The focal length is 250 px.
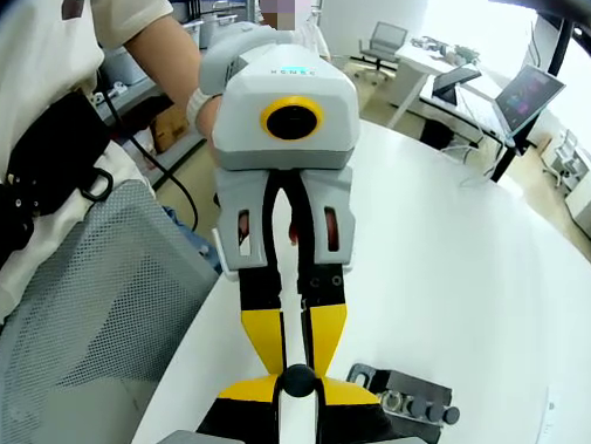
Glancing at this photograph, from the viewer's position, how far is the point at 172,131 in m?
1.403

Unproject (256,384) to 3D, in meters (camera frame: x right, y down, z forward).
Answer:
(-0.016, 0.067, 0.086)

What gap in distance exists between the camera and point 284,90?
0.093 metres

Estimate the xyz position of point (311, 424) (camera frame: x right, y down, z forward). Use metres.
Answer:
(0.018, 0.204, 0.191)

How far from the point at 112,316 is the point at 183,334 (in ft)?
0.339

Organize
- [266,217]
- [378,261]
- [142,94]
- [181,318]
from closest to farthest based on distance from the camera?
[266,217]
[181,318]
[378,261]
[142,94]

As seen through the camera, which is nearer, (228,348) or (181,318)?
(228,348)

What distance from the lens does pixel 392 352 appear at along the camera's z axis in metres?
0.242

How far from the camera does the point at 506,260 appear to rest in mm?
334

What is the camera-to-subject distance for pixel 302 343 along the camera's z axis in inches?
9.72

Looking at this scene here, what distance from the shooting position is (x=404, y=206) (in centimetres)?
38.4

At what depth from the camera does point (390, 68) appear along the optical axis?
336.1cm

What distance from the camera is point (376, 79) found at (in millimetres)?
2914

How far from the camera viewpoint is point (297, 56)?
10.1 cm

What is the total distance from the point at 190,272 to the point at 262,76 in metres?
0.245

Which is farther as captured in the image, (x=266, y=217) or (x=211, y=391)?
(x=211, y=391)

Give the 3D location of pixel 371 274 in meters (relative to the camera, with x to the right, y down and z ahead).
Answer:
(0.099, 0.066, 0.304)

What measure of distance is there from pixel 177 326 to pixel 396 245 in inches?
12.54

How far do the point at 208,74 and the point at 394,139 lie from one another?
503 mm

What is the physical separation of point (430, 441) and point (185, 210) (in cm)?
144.5

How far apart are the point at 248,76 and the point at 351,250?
104 millimetres

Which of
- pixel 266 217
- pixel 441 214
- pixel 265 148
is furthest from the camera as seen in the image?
pixel 441 214

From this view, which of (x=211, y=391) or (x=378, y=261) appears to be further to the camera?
(x=378, y=261)
